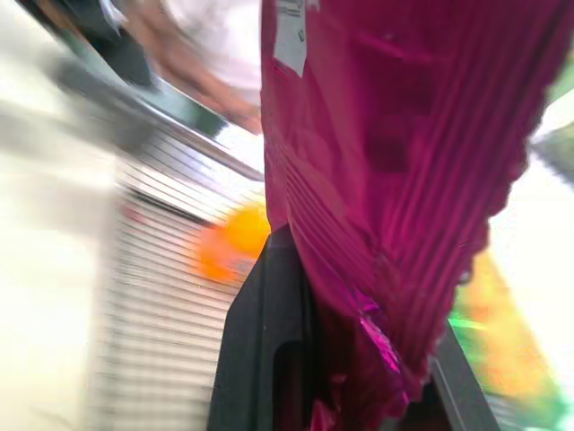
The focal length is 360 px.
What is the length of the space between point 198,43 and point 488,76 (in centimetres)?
95.7

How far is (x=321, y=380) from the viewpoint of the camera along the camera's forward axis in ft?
0.21

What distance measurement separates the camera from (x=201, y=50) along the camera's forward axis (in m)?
0.89

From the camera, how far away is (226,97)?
37.55 inches

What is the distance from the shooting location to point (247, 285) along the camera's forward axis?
68 millimetres

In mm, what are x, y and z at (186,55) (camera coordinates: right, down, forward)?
(-242, -398, 883)

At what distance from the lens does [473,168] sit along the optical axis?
48 millimetres

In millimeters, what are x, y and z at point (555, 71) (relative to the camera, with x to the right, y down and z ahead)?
(32, -17, 41)

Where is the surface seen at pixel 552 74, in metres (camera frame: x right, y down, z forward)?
(0.032, -0.016, 0.041)

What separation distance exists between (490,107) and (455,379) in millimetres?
44

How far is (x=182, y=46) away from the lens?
870mm

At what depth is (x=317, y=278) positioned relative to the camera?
6.3 centimetres

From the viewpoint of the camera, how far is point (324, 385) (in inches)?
2.54

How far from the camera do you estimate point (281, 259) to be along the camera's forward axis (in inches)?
2.73

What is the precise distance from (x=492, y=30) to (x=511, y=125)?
0.039ft
